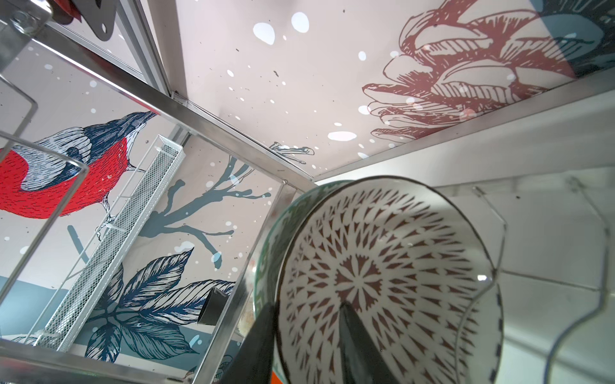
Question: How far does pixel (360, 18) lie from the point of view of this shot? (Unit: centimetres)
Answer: about 22.6 centimetres

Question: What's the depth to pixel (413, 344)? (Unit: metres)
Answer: about 0.127 metres

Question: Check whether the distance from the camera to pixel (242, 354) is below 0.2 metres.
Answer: yes

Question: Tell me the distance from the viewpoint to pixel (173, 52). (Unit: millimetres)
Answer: about 408 millimetres

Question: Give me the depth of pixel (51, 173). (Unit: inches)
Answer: about 18.6 inches

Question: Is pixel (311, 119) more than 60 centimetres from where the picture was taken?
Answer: no

